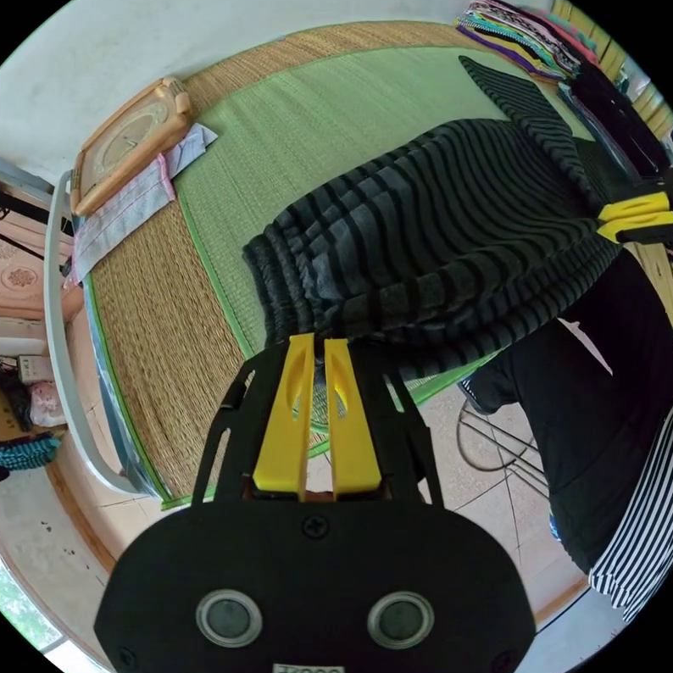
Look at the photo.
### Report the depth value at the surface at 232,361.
30.4cm

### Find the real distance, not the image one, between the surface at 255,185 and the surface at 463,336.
36.7cm

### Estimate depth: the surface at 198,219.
32.0cm

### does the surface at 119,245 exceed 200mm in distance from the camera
yes

